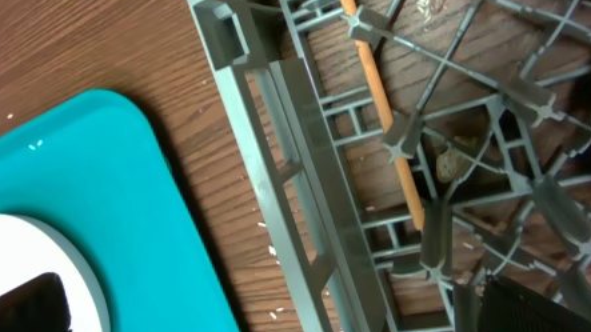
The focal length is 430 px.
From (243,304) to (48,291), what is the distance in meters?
0.258

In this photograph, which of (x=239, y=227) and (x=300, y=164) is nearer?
(x=300, y=164)

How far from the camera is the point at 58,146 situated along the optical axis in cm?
35.1

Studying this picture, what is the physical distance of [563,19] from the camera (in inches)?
7.60

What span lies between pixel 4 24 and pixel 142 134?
167mm

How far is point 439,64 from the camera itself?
0.766 ft

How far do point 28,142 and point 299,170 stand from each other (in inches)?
10.72

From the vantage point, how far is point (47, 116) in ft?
1.086

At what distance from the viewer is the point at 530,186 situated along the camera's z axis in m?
0.232

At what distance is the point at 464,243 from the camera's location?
0.260 m

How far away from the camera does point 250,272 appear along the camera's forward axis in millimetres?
323

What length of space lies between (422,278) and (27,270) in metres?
0.346

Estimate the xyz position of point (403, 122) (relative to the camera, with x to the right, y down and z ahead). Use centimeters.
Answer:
(4.8, -2.0, 19.4)

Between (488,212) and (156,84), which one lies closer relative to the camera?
(488,212)

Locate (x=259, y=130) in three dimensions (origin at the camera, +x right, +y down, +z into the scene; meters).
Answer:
(-0.016, -0.016, 0.187)

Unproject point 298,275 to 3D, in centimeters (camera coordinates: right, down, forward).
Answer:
(0.1, 4.7, 19.2)

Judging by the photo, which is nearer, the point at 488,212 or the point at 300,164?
the point at 300,164

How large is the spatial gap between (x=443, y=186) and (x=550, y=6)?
0.108m

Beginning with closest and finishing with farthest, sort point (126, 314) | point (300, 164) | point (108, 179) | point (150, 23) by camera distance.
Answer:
point (300, 164)
point (150, 23)
point (108, 179)
point (126, 314)

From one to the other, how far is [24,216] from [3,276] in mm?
94

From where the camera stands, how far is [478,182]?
0.245 meters

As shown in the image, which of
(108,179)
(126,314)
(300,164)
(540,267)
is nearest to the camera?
(300,164)

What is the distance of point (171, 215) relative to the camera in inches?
13.04
